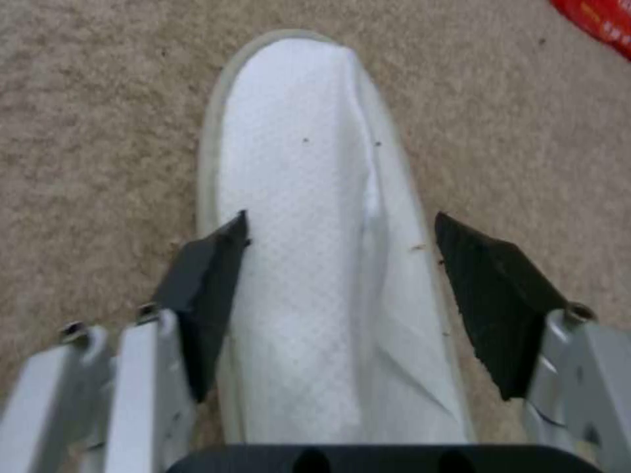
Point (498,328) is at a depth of 0.096 m.
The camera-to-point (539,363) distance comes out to 0.084 m.
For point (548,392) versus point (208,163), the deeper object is point (208,163).
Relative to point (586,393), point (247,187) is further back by 0.082 m.
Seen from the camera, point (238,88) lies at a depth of 0.174 m.
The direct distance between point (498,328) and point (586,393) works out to 0.029 m.
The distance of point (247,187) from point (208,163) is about 0.021 m.
